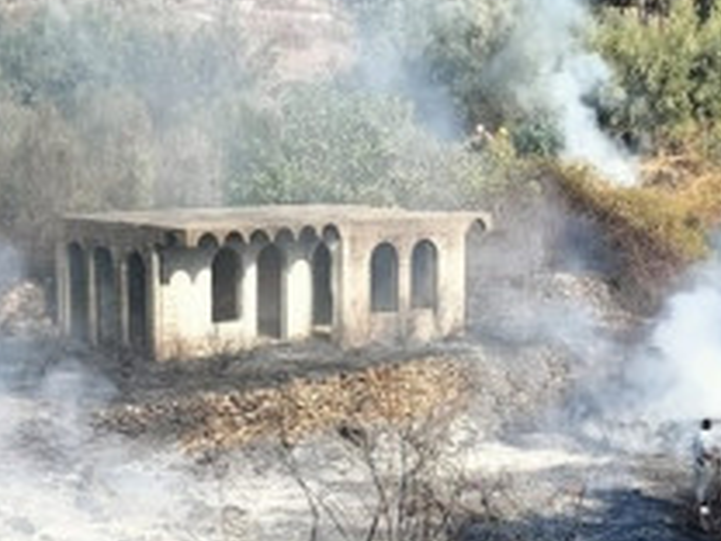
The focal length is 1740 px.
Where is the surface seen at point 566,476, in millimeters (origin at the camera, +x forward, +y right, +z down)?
(17308, 2071, 2070)

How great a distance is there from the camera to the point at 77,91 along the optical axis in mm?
32059

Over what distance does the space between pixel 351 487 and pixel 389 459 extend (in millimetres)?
943

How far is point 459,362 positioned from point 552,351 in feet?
5.37

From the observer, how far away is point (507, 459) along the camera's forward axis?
18.1 meters

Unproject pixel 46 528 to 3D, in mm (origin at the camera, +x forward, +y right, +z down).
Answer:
(14960, -2688, 2223)

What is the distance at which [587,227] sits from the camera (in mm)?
27657

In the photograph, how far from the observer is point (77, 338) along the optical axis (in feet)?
70.4

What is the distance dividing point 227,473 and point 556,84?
18.6m

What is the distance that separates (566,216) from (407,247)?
6.22 metres

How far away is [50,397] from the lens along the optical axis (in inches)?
755

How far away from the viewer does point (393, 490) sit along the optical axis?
16531 mm

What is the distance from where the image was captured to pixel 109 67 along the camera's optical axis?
109 feet

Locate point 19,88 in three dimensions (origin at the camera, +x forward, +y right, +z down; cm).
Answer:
(3236, -620, -328)

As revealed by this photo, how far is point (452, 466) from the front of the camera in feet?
55.7

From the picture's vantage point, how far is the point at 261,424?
1842cm
